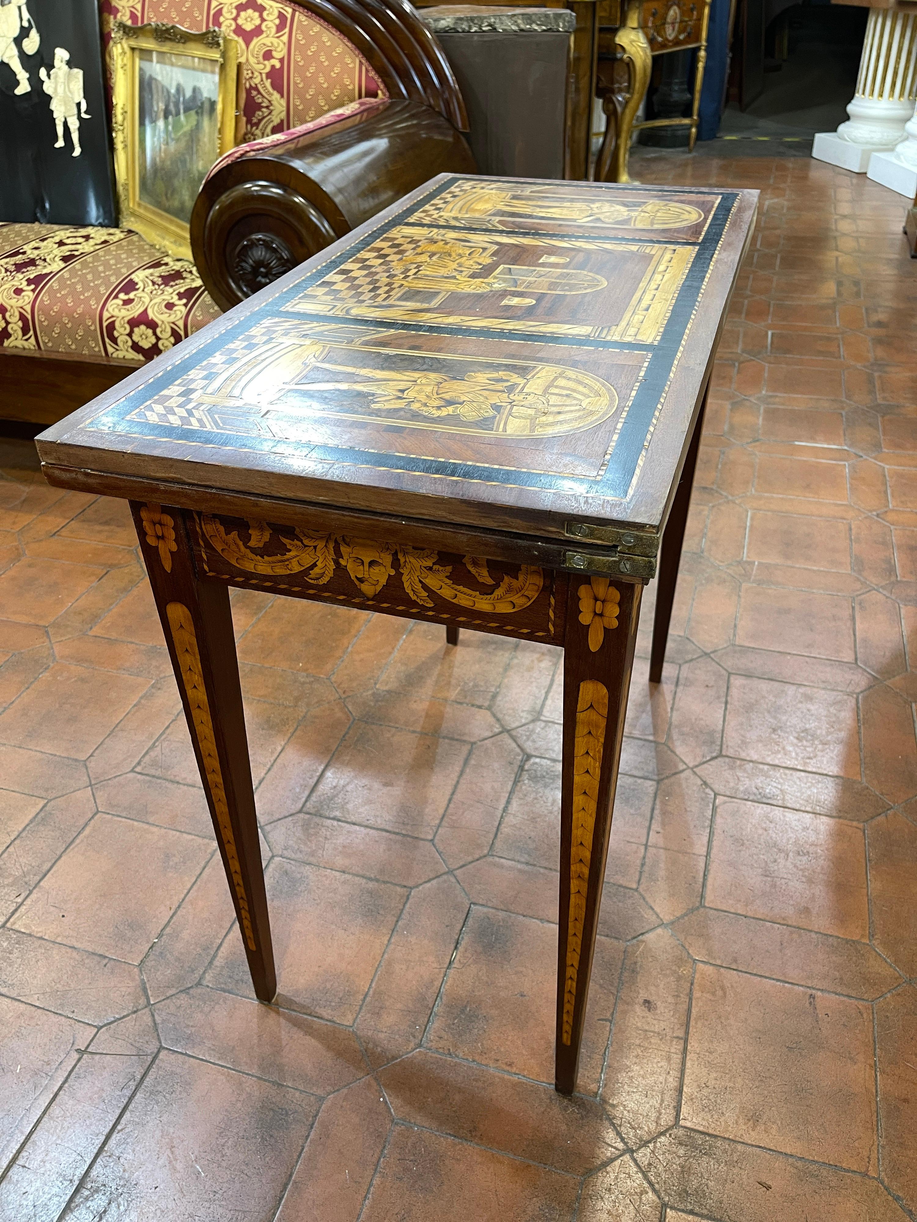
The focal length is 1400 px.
**Question:** Quick check: how far is the wooden furniture leg at (588, 786) from the scrolled wooden armrest at (313, 190)? Roughly is fine. Write numbers in words.
**Answer:** one hundred fifty centimetres

**Question:** the wooden furniture leg at (588, 786) how wide
Roughly is fine. Write numbers in words.
**Answer:** six centimetres

**Question:** I'd like the distance from the camera to the scrolled wooden armrest. Roughly is fine. Write numbers in words.
**Answer:** two hundred sixty-two centimetres

**Question:** Find the true width of the scrolled wooden armrest. Roughly is fine. Write numbers in words.
**Answer:** twenty-three centimetres

**Question:** Depth estimate for the wooden furniture leg at (588, 786), please. Roughly is fine. Write numbers in words.
**Answer:** one hundred fifty-six centimetres

